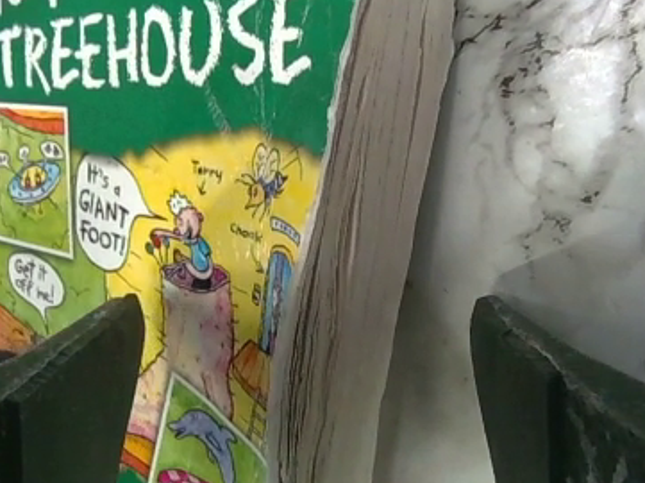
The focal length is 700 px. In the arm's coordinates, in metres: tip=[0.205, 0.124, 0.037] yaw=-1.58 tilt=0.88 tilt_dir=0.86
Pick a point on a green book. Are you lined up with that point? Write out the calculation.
Green book: pixel (222, 9)
Spot straight below the gripper: (305, 317)
Gap right in the picture ≈ -0.013 m
Gap up in the picture ≈ 0.063 m
Picture right, in the arm's axes = (cos(yaw), sin(yaw)) = (cos(-1.58), sin(-1.58)) = (-0.009, -1.000)
Picture up, in the arm's axes = (-sin(yaw), cos(yaw)) = (1.000, -0.009)
Move = gap right · picture right + gap up · picture up = -0.013 · (-0.009, -1.000) + 0.063 · (1.000, -0.009) = (0.063, 0.012) m
Goal = tip + move = (0.205, 0.124) + (0.063, 0.012) = (0.268, 0.136) m
Distance to move = √(0.063² + 0.012²) = 0.064 m
Lined up (within 0.02 m)? 0.064 ≥ 0.02, so no
